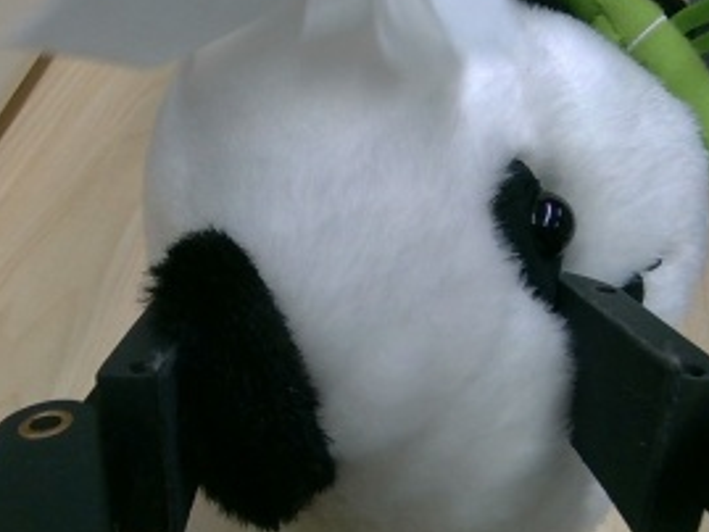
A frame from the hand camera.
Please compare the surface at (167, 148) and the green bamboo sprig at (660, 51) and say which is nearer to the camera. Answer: The surface at (167, 148)
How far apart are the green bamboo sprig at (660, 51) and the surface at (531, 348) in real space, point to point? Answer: 3.2 inches
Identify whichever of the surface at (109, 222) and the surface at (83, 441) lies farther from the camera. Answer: The surface at (109, 222)
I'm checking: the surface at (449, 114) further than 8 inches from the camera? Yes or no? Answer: No
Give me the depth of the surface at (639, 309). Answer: 3.1 inches
